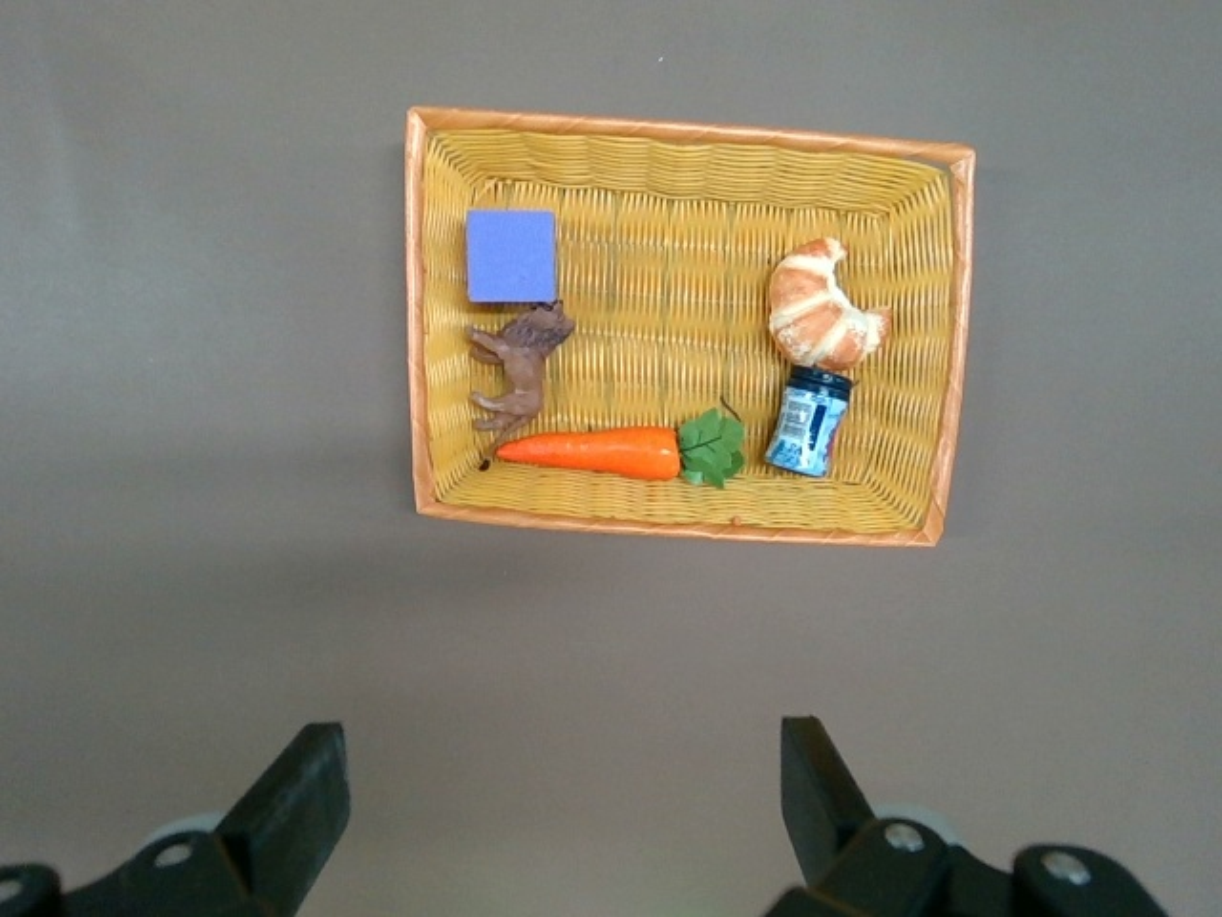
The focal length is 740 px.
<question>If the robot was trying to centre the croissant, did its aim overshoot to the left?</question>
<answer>Yes</answer>
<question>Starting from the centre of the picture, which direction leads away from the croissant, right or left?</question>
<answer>Left</answer>
